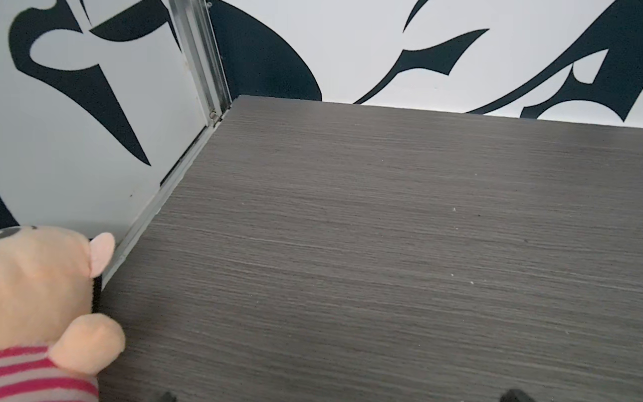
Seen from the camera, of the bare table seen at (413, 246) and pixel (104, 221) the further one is pixel (104, 221).
